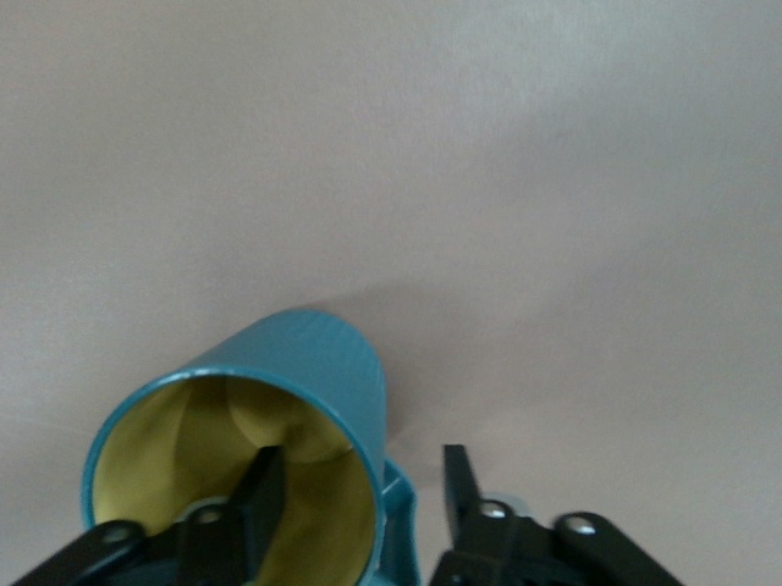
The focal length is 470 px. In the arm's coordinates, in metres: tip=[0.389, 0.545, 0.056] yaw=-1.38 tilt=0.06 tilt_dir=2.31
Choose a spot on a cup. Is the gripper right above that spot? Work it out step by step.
Cup: pixel (307, 366)
Going straight down, the gripper lands at: (362, 466)
Error right in the picture: about -0.012 m
Error up in the picture: about 0.044 m
Picture right, in the arm's axes = (cos(yaw), sin(yaw)) = (cos(-1.38), sin(-1.38)) = (0.190, -0.982)
Picture up, in the arm's axes = (-sin(yaw), cos(yaw)) = (0.982, 0.190)
Move = error right * picture right + error up * picture up = -0.012 * (0.190, -0.982) + 0.044 * (0.982, 0.190) = (0.041, 0.020) m
Target = tip + move = (0.389, 0.545) + (0.041, 0.020) = (0.430, 0.565) m
Length of the move = sqrt(0.041^2 + 0.020^2) = 0.046 m
Lined up (within 0.02 m)? 0.046 >= 0.02, so no
